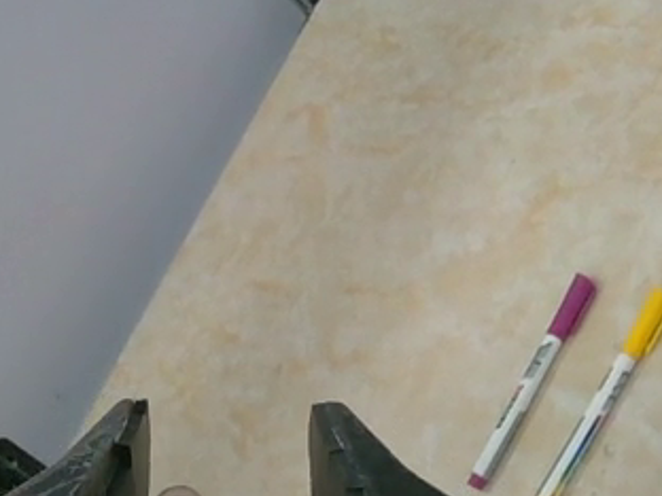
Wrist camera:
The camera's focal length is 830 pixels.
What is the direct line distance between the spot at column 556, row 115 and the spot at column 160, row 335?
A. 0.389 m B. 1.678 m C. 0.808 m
A

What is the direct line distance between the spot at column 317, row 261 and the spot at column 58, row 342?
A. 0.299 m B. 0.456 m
A

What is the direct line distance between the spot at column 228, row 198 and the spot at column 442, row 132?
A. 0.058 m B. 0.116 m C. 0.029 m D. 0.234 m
D

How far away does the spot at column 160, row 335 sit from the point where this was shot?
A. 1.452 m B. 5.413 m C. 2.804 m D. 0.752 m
D

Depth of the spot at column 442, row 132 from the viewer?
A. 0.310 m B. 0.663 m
B

